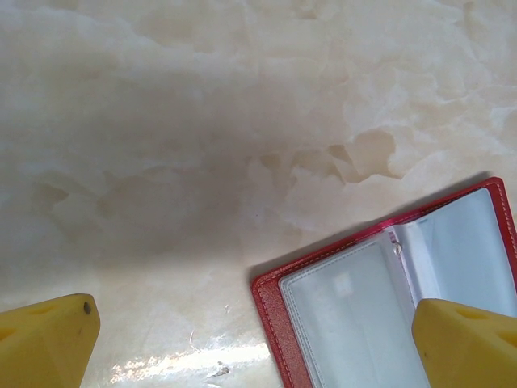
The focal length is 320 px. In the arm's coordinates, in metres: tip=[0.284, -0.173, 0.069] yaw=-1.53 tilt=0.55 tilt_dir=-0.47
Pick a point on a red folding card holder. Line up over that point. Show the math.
Red folding card holder: pixel (325, 303)
Going straight down, the gripper lands at: (220, 273)
Offset right in the image ≈ 0.050 m
Offset up in the image ≈ -0.015 m
Image right, in the arm's axes = (cos(yaw), sin(yaw)) = (cos(-1.53), sin(-1.53)) = (0.041, -0.999)
Image up, in the arm's axes = (-sin(yaw), cos(yaw)) = (0.999, 0.041)
Move = offset right × image right + offset up × image up = 0.050 × (0.041, -0.999) + (-0.015) × (0.999, 0.041) = (-0.013, -0.051) m
Goal = tip + move = (0.284, -0.173) + (-0.013, -0.051) = (0.271, -0.224) m
Length of the move = √((-0.013)² + (-0.051)²) = 0.053 m
Lined up before moving (within 0.02 m)? 0.053 ≥ 0.02, so no
